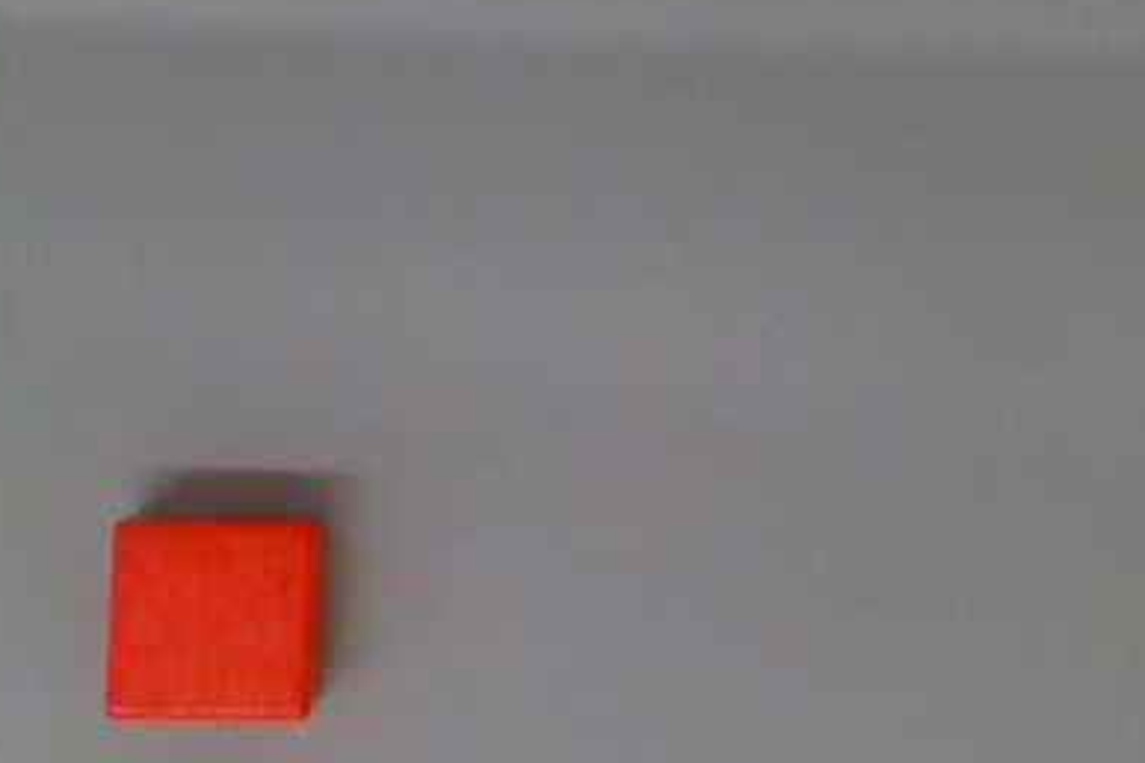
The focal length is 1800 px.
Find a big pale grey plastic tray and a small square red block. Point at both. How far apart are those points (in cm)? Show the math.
Big pale grey plastic tray: at (918, 323), depth ≈ 43.6 cm
Small square red block: at (214, 619), depth ≈ 40.5 cm
Gap across the image ≈ 17.5 cm
Depth gap = 43.6 - 40.5 = 3.1 cm
Distance = sqrt(gap across the image^2 + depth gap^2) = sqrt(17.5^2 + 3.1^2) = 17.8 cm
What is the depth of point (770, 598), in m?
0.431
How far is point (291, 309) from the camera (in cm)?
42.9
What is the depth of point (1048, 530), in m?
0.435
